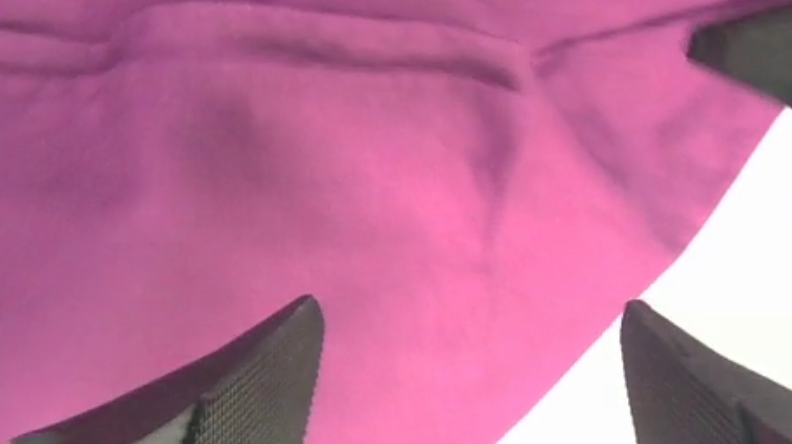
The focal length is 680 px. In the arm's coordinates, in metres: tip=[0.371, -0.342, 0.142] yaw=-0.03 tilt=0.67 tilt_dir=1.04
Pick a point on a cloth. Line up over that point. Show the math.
Cloth: at (181, 126)
Going straight down, the gripper lands at: (383, 216)
Offset right in the image ≈ -0.059 m
Offset up in the image ≈ 0.028 m
Image right, in the arm's axes = (cos(yaw), sin(yaw)) = (cos(-0.03), sin(-0.03)) = (1.000, -0.030)
Image up, in the arm's axes = (-sin(yaw), cos(yaw)) = (0.030, 1.000)
Move = offset right × image right + offset up × image up = -0.059 × (1.000, -0.030) + 0.028 × (0.030, 1.000) = (-0.058, 0.030) m
New position = tip + move = (0.371, -0.342) + (-0.058, 0.030) = (0.313, -0.312) m
Length of the move = √((-0.058)² + 0.030²) = 0.065 m
Already lined up (within 0.02 m)? 0.065 ≥ 0.02, so no
